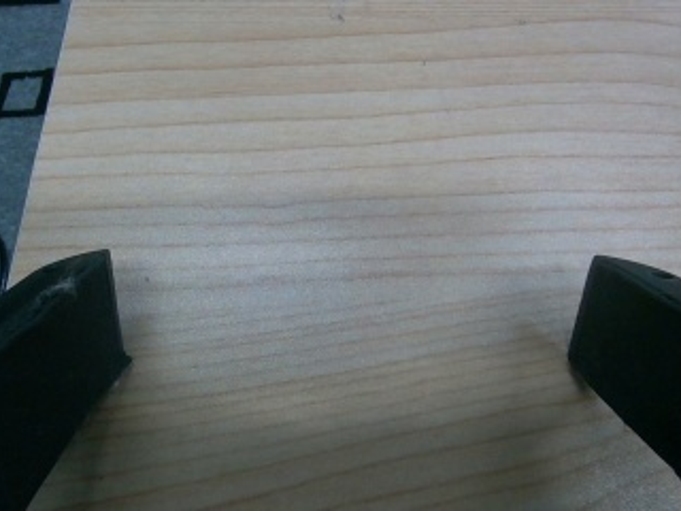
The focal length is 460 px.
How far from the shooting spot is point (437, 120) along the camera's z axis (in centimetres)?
13.1

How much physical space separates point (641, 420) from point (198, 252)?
3.69 inches

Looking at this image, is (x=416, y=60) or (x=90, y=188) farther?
(x=416, y=60)

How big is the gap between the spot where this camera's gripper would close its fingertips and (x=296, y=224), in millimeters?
19

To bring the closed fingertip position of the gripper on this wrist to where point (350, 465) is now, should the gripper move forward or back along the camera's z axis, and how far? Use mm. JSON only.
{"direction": "back", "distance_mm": 18}

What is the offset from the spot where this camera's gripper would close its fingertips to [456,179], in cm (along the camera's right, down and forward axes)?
(3.0, -2.7, 1.0)

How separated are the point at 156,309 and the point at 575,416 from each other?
96 mm

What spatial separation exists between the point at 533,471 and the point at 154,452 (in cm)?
7.9

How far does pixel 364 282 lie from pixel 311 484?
1.79 inches

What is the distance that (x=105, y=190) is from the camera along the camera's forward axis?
0.380 feet

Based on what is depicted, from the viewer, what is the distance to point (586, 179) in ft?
0.414

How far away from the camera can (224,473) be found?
0.094 meters

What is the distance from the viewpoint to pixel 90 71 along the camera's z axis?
0.430 ft

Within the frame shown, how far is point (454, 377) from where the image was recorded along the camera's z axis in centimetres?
10.5

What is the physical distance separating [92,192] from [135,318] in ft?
0.122

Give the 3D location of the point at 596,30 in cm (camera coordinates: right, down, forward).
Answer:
(7.9, -6.9, 14.9)

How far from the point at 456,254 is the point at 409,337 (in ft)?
0.080

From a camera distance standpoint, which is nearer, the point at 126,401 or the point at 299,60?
the point at 126,401

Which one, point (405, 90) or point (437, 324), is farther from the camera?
point (405, 90)

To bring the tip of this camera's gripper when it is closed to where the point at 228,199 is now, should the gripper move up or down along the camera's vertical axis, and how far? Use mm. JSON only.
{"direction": "up", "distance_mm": 22}

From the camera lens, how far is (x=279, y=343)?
0.104 meters

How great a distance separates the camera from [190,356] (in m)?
0.102

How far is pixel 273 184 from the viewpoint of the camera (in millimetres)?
120

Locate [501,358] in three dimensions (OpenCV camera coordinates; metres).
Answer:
(0.036, 0.023, 0.107)

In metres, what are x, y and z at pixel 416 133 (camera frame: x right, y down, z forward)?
(0.020, -0.034, 0.129)
